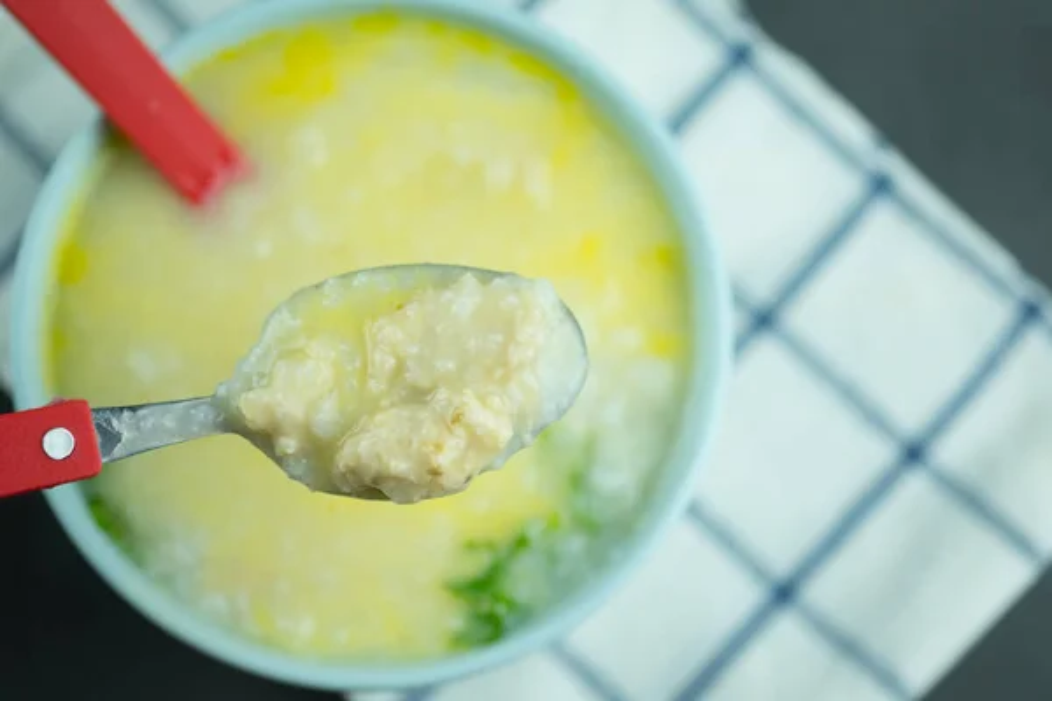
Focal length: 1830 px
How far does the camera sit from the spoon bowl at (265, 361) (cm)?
About 31.0 centimetres
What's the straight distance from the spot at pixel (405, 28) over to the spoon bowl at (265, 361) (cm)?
About 8.1 centimetres
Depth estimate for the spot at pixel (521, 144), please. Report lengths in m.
About 0.354 metres
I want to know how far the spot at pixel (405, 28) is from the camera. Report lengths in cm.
About 35.4 centimetres
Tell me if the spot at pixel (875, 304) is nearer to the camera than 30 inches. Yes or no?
Yes
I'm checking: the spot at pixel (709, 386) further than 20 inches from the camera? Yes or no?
No
